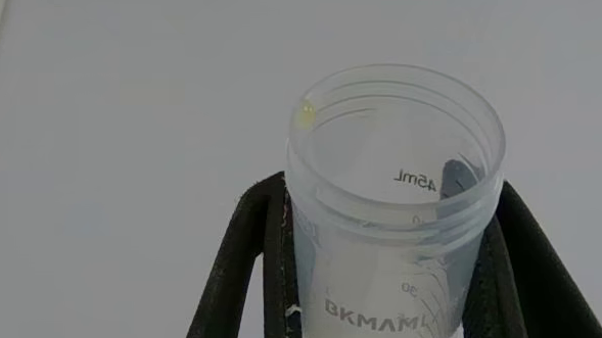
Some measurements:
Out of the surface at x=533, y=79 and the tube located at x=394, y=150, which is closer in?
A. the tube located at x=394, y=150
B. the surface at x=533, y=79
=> A. the tube located at x=394, y=150
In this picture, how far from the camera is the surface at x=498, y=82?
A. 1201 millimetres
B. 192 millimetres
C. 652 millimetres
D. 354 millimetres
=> D. 354 millimetres
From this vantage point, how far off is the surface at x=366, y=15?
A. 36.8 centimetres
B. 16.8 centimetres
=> A. 36.8 centimetres
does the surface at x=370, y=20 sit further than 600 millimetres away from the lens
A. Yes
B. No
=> B. No
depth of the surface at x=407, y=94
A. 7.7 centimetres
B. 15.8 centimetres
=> B. 15.8 centimetres
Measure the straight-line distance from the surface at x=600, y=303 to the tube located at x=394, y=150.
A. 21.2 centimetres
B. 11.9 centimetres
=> A. 21.2 centimetres
